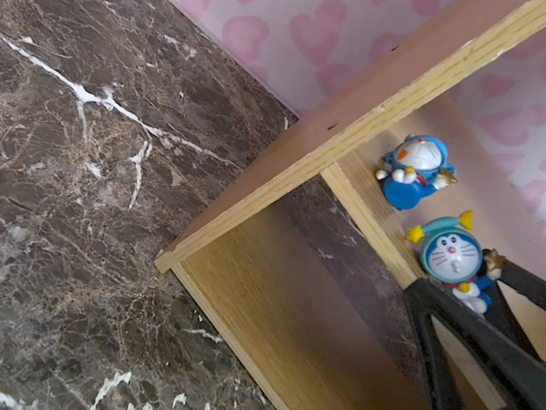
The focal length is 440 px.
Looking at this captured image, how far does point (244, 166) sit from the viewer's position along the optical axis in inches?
18.80

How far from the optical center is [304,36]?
1.852 feet

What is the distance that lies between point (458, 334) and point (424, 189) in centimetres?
8.0

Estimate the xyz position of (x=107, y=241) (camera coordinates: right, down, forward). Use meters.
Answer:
(-0.126, 0.026, 0.319)

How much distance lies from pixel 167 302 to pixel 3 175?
0.15 meters

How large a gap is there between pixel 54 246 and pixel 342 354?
276mm

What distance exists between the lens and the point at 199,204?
0.40 m

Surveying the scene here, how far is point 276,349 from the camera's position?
1.218 feet

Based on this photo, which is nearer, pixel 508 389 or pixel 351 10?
pixel 508 389

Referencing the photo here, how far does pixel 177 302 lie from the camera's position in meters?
0.34

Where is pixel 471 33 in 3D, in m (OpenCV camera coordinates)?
(0.085, -0.071, 0.211)

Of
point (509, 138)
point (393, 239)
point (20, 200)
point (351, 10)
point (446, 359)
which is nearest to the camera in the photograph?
point (446, 359)

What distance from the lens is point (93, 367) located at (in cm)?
27.6

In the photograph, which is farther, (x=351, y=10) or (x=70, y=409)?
(x=351, y=10)

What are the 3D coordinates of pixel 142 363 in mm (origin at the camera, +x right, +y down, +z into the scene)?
(-93, 104, 302)

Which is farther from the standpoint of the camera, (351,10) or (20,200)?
(351,10)

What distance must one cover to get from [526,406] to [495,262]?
85 mm

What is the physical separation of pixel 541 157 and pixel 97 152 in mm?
598

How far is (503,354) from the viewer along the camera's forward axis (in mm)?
194

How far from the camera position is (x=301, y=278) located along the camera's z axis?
1.421ft

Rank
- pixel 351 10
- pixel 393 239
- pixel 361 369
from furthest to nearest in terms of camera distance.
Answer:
1. pixel 351 10
2. pixel 361 369
3. pixel 393 239

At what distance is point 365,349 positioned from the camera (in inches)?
18.17

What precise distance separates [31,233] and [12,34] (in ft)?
0.53
